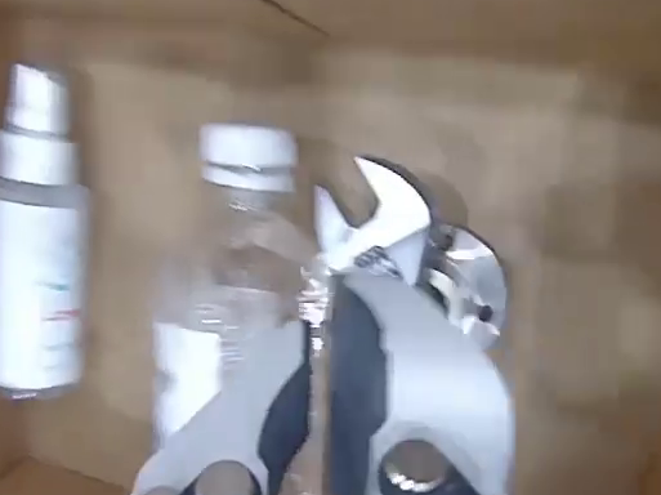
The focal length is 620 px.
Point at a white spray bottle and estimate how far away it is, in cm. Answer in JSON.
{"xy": [35, 277], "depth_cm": 25.5}
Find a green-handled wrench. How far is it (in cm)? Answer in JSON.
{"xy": [376, 219], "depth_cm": 21.6}
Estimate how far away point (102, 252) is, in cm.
26.7
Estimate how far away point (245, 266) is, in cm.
22.2
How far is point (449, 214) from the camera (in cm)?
21.8
